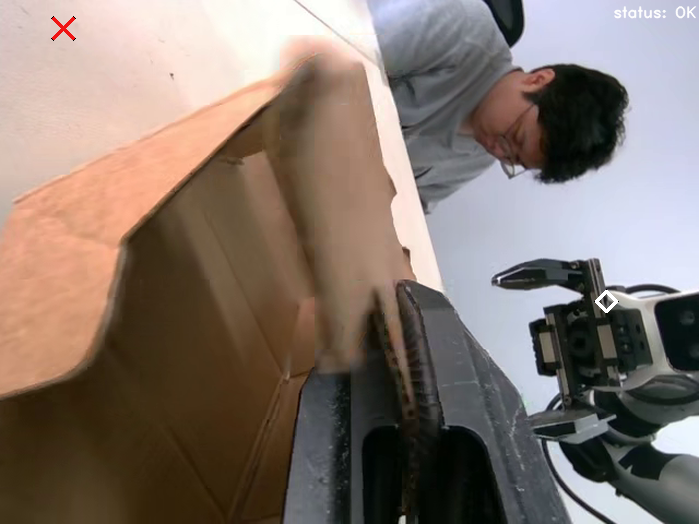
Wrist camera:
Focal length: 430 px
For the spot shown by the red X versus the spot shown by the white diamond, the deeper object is the spot shown by the white diamond.
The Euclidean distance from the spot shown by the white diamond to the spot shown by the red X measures 29 cm.
